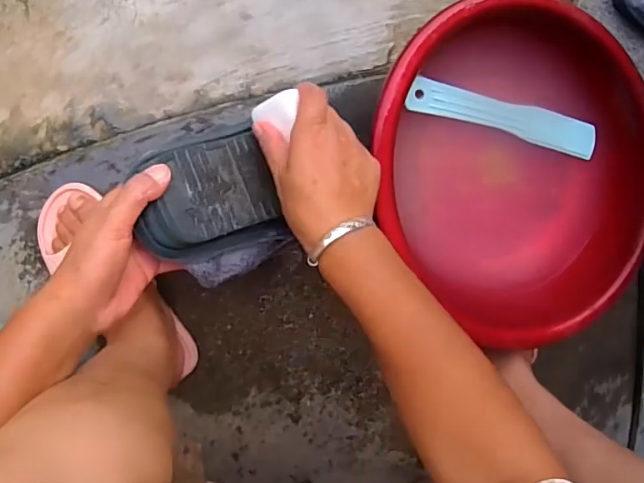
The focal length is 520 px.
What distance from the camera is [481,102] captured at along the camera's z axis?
52.5 centimetres

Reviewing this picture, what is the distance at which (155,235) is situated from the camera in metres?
0.365

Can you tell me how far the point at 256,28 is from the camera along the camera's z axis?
56.4 centimetres

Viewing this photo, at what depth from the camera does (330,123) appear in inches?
15.91

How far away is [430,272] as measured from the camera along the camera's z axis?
0.558 meters

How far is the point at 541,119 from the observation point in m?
0.543

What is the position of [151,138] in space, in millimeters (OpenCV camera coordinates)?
(-180, -116, 529)

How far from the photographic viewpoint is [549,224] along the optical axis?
0.576 meters

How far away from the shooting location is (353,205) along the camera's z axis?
1.292ft

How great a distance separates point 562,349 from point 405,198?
0.356 metres

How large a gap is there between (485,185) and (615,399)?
0.481m

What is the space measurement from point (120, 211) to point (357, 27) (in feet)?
1.274

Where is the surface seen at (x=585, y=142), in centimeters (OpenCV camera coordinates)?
(32.1, -12.9, 55.8)

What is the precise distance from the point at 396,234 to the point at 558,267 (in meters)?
0.241

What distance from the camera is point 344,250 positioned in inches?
14.50

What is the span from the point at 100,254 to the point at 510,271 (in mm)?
441

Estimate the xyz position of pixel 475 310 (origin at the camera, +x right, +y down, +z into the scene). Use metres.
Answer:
(0.174, 0.072, 0.557)

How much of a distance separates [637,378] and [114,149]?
2.833 ft
